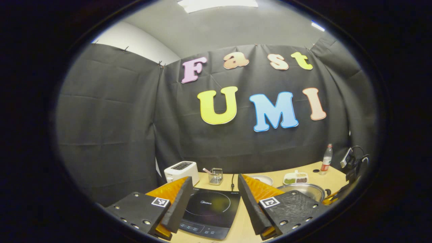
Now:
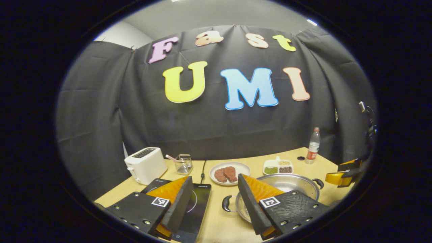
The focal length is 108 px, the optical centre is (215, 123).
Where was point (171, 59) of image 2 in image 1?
[204, 82]
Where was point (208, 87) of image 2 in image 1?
[239, 110]
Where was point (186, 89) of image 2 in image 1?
[220, 113]
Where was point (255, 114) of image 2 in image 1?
[278, 135]
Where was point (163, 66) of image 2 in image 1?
[196, 88]
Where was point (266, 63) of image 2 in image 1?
[287, 85]
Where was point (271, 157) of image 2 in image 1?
[291, 171]
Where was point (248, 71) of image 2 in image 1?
[273, 95]
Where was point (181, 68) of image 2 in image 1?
[214, 92]
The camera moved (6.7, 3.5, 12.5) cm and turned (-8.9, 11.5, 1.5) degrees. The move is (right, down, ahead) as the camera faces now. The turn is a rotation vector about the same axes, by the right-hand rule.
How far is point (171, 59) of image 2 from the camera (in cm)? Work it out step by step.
Same point in image 1: (204, 82)
Lens distortion: too large to triangulate
Depth ≈ 72.0 cm
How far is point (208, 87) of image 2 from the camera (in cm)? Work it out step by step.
Same point in image 1: (239, 110)
Lens distortion: too large to triangulate
Depth ≈ 69.7 cm
